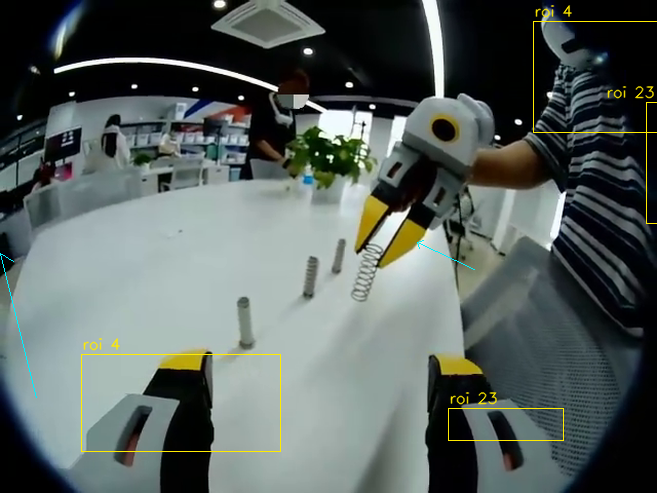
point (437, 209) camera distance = 0.174 m
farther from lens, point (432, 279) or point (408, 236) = point (432, 279)
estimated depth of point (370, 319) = 0.267 m
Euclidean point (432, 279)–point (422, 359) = 0.222 m
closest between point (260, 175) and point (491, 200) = point (260, 175)
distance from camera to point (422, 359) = 0.209 m
